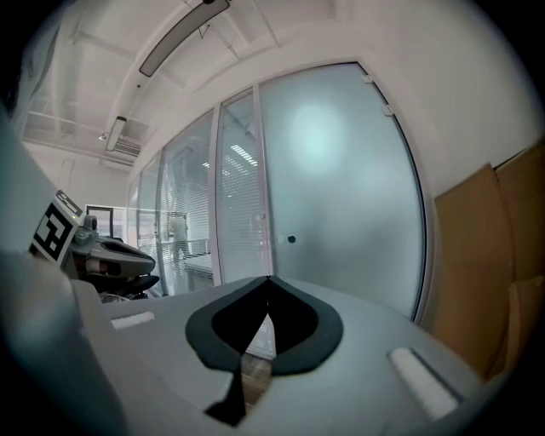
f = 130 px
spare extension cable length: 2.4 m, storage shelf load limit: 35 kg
Estimate depth: the point at <183, 133>. Use a full sentence. From the lens, the point at <183, 133> is about 117.8 centimetres away.
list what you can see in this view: A frosted glass door, glass panels with blinds, brown cardboard, ceiling lights, a black-and-white marker and the dark gripper in front.
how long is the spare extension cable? 2.4 m
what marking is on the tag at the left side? a black-and-white square code pattern
is the door located at <341, 188> closer than 120 centimetres to the camera
Write 1 for yes and 0 for no. 1
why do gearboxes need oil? Oil reduces friction and wear between the gear teeth and helps carry heat away.
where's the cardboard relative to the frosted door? The cardboard is to the right of the frosted door.
